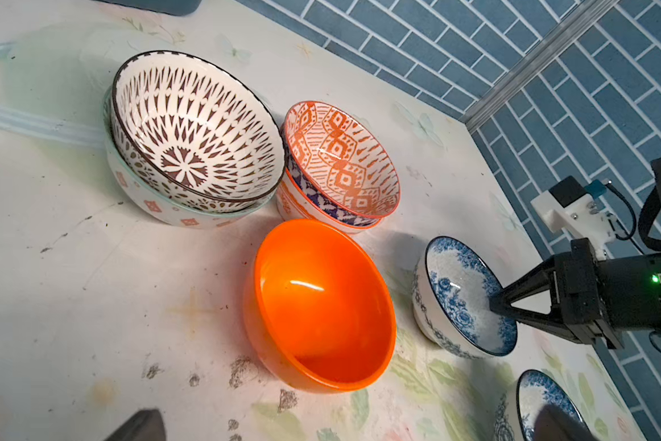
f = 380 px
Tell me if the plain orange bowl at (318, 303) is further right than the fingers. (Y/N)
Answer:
N
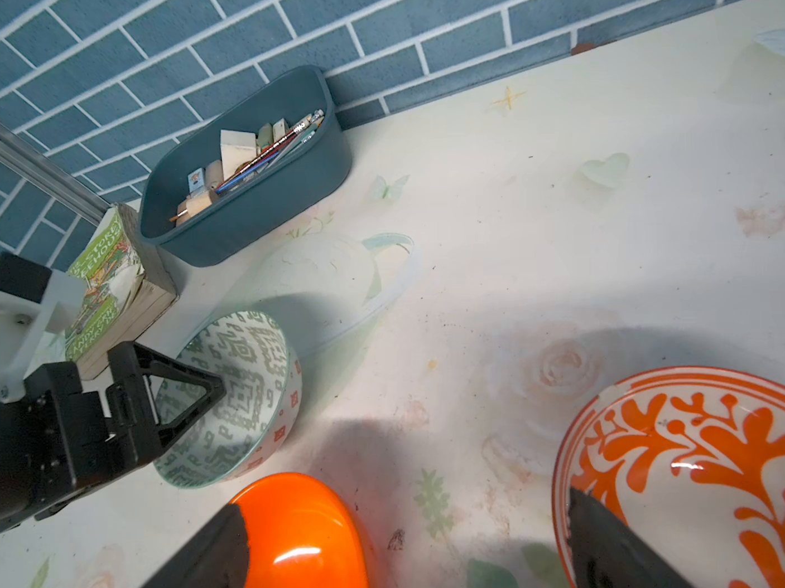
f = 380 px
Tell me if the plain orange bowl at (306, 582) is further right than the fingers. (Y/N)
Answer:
N
